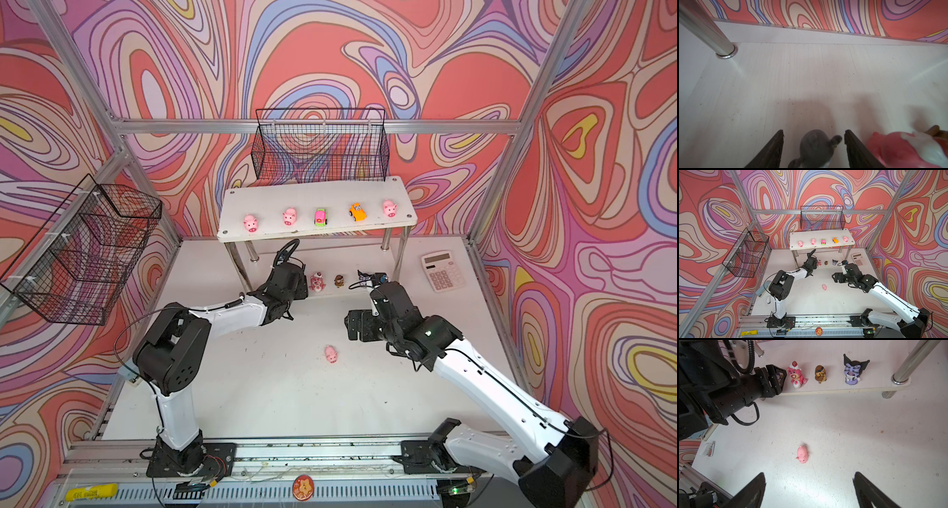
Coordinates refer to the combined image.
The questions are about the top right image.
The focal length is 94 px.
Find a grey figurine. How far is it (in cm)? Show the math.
Pixel: (815, 146)
Edge pixels: (800, 144), (830, 160)
Apparent span = √((830 − 800)² + (160 − 144)²) = 34 px
Real span ≈ 2.7 cm
Distance from the camera = focal length × real span / apparent span = 94 × 2.7 / 34 = 7.5 cm
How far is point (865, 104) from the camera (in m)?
0.14
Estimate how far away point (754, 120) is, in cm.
11.3
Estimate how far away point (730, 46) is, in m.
0.14
